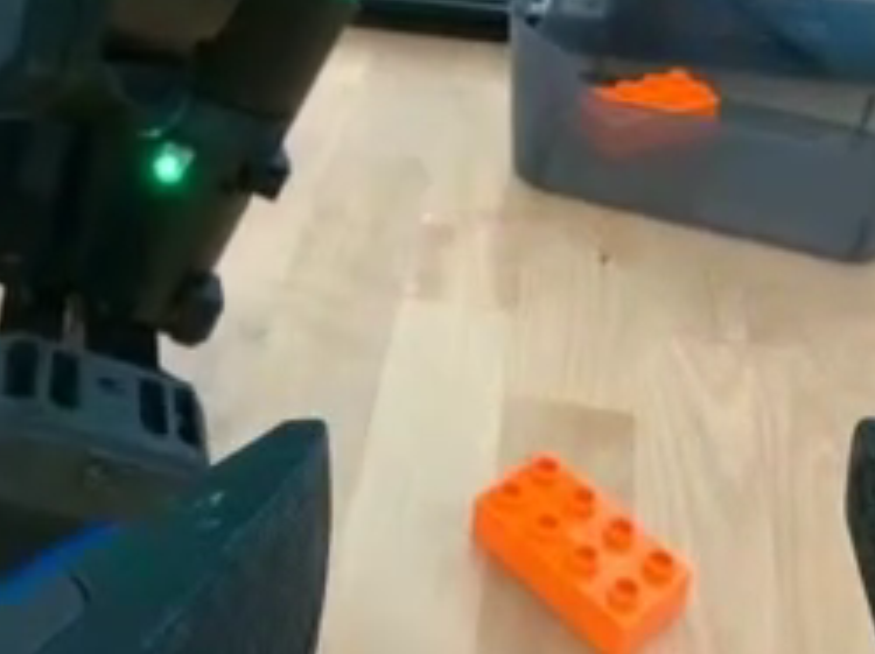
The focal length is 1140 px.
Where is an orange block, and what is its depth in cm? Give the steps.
Position in the image: (572, 547)
Endpoints: (501, 481), (664, 629)
Apparent size = sqrt((664 - 501)^2 + (629 - 481)^2) = 220 px
Real size ≈ 6.7 cm
Depth = focal length * real size / apparent size = 1140 * 6.7 / 220 = 34.7 cm
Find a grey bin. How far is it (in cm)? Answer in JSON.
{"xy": [820, 43], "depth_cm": 58.7}
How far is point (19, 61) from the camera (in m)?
0.191
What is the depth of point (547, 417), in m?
0.411
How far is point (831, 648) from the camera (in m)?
0.344
